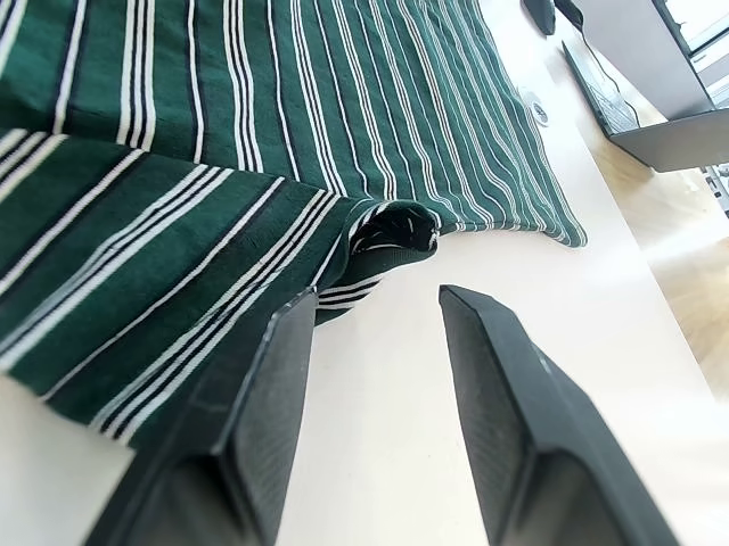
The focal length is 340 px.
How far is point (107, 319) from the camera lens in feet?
0.32

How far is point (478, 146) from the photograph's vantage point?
0.926 feet

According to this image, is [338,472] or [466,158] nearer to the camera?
[338,472]

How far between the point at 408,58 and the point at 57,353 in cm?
28.5

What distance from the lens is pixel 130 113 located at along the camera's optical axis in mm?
120

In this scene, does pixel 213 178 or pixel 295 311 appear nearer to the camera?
pixel 295 311

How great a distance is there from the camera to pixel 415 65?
267 millimetres

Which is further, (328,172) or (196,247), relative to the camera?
(328,172)

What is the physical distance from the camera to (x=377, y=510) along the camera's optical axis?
12.7 centimetres

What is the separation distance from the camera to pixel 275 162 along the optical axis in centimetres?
15.1

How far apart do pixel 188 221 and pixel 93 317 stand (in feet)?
0.13

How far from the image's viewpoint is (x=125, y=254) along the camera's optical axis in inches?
4.09

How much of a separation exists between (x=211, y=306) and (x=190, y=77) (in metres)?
0.10

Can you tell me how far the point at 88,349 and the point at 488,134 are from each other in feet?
1.02

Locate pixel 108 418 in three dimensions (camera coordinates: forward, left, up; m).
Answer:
(0.095, 0.071, -0.035)

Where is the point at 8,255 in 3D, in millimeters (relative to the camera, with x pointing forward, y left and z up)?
(93, 98, 9)

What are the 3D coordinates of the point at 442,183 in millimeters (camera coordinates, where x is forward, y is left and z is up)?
(230, -50, 71)

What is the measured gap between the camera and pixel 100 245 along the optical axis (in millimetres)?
103

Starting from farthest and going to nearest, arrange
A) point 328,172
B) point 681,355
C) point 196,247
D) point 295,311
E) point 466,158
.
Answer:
point 681,355 > point 466,158 > point 328,172 > point 196,247 > point 295,311

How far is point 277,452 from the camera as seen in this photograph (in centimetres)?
6.8

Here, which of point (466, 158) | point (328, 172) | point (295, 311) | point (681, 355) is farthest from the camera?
point (681, 355)

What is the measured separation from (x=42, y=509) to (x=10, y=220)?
0.08m

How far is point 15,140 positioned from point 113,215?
34 mm
